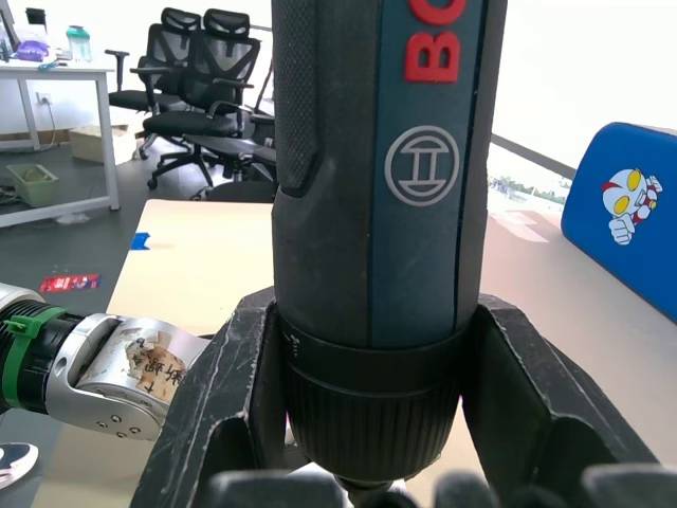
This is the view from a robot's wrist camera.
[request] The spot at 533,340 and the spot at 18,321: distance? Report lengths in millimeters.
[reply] distance from the spot at 533,340 to the spot at 18,321 is roughly 239 mm
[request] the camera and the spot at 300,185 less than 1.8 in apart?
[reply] No
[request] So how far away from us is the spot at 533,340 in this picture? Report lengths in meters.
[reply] Along the camera's viewing axis, the spot at 533,340 is 0.068 m out.
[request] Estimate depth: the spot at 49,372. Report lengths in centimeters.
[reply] From the viewpoint of this photo, the spot at 49,372 is 20.2 cm away.
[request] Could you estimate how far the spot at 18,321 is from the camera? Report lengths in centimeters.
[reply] Looking through the camera, the spot at 18,321 is about 20.7 cm away.
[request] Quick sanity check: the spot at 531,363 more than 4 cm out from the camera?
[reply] Yes
